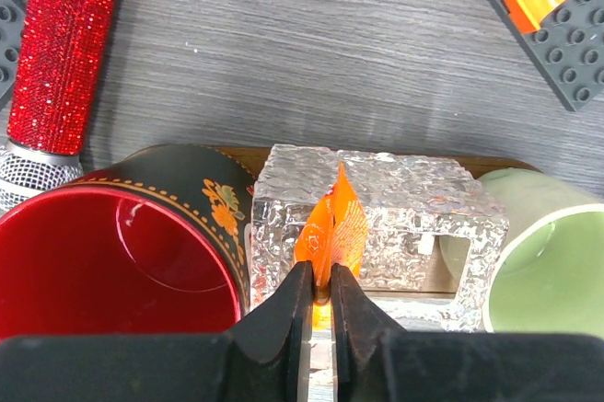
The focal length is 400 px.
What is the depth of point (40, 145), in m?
0.227
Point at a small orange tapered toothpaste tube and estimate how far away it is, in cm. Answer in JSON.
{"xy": [335, 234], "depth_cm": 13.9}
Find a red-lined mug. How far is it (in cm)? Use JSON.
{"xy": [112, 257], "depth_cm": 24.1}
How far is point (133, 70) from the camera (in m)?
0.254
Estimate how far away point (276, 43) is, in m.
0.251
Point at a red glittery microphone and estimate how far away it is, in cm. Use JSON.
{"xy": [34, 165], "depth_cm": 22.9}
